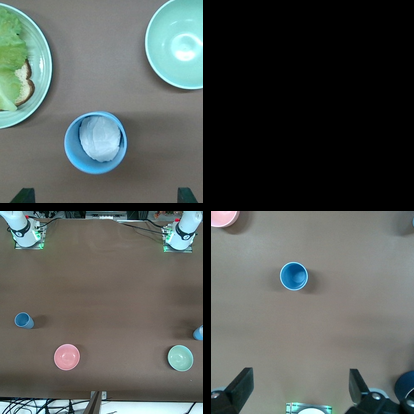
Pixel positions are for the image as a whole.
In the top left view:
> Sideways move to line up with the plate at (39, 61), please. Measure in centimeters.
Close to 12.6 cm to the left.
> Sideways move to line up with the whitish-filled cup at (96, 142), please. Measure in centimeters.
Close to 2.9 cm to the left.
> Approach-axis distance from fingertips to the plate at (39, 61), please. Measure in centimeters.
24.4 cm from the fingertips.
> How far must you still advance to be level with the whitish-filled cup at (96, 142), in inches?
Close to 7.7 in.
